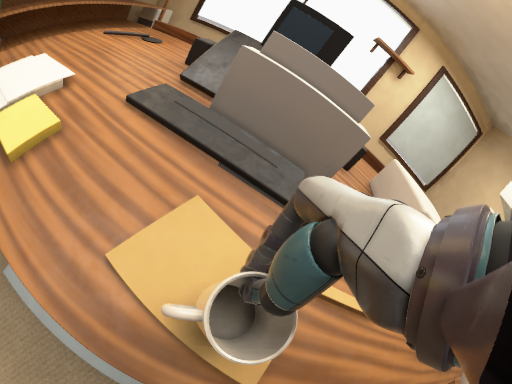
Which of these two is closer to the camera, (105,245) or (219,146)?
(105,245)

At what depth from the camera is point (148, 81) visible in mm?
542

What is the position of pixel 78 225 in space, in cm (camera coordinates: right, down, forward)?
(-26.2, 4.9, 21.1)

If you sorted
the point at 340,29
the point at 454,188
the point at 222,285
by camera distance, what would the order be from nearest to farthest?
the point at 222,285
the point at 340,29
the point at 454,188

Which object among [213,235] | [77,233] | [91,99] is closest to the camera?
[77,233]

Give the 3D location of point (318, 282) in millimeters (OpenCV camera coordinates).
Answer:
(32, 46, 91)

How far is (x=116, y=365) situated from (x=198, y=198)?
1.002 ft

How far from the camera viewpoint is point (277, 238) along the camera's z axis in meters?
0.17

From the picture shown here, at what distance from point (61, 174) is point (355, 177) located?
111.2 cm

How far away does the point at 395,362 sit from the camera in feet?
1.02

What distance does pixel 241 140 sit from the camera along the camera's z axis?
1.734 ft

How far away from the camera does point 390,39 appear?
5.569 feet

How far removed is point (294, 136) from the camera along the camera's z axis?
557mm

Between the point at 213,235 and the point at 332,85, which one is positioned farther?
the point at 332,85

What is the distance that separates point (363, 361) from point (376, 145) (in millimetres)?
3119

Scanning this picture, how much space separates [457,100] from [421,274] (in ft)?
12.40

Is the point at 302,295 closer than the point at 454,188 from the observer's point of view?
Yes

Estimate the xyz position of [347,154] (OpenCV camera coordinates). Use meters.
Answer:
(0.269, -0.110, 0.540)

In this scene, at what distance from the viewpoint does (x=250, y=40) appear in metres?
0.71

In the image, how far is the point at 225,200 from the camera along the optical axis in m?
0.40

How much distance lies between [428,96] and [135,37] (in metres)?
3.49

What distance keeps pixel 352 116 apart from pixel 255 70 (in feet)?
1.01

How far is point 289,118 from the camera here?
0.53m
